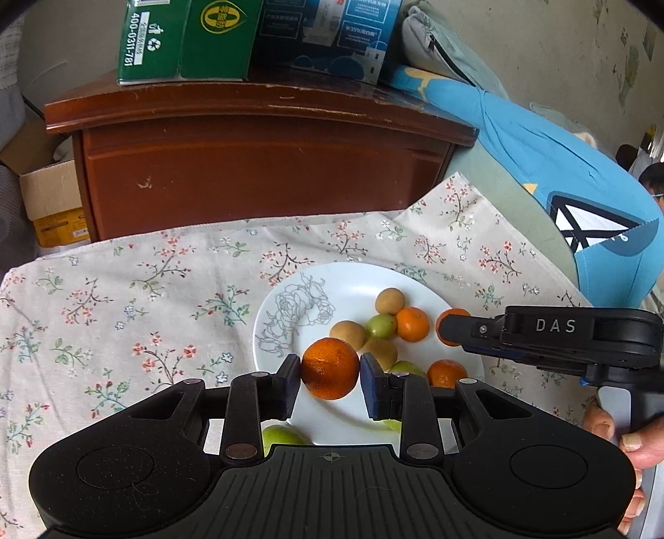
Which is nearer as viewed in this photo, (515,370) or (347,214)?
(515,370)

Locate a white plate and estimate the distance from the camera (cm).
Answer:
(290,327), 25.1 cm

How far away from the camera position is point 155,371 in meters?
0.202

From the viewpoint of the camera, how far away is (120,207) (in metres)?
0.249

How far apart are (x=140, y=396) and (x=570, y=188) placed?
45.4 cm

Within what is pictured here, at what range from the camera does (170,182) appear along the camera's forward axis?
0.260 m

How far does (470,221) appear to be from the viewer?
1.266ft

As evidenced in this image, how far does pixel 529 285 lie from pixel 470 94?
285 mm

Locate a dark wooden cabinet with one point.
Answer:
(257, 157)

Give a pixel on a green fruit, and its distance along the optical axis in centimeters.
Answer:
(282, 435), 17.2 centimeters

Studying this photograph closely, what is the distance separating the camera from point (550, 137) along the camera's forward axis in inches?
10.47

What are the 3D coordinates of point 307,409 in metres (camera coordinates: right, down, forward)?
(-0.018, 0.085, 0.202)

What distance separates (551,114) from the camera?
2.450 feet

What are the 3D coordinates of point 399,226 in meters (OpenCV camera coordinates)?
(0.088, -0.080, 0.401)

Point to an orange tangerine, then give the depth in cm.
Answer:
(329,368), 14.0 cm

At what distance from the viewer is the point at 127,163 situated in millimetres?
223

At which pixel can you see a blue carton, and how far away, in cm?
[327,32], 38.2 cm

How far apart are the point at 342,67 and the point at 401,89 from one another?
113mm

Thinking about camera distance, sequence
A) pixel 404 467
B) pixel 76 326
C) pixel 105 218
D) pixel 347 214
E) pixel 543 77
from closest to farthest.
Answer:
pixel 404 467 < pixel 76 326 < pixel 105 218 < pixel 347 214 < pixel 543 77

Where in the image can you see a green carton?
(186, 37)

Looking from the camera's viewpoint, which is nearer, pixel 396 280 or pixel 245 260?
pixel 245 260

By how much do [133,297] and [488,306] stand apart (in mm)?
390

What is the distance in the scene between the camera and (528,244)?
1.014ft
